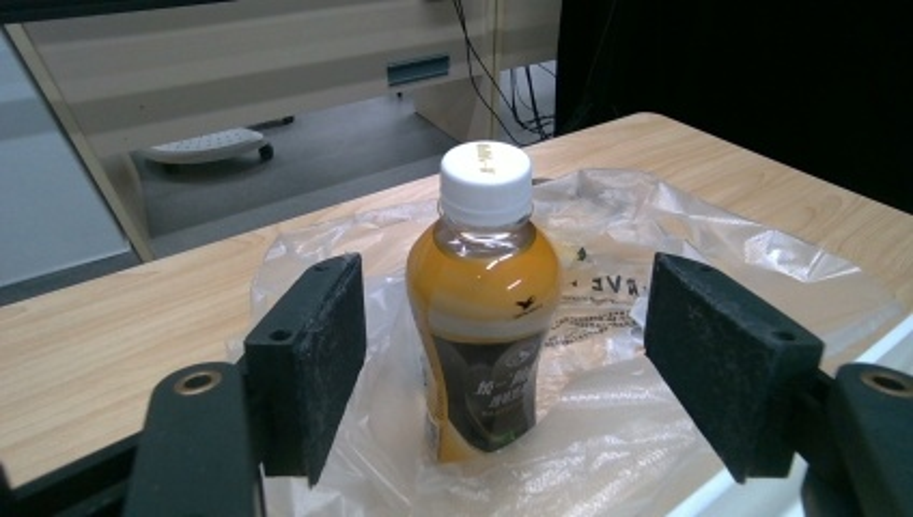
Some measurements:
Question: Vertically in the frame, which direction is the bottle from the white ribbed plastic cap at <485, 166>: down or up? Return JSON.
Answer: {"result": "down"}

Question: The gripper's maximum opening is 0.59 inches. Is the white ribbed plastic cap at <485, 166> narrow enough to go between the fingers? Return JSON.
Answer: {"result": false}

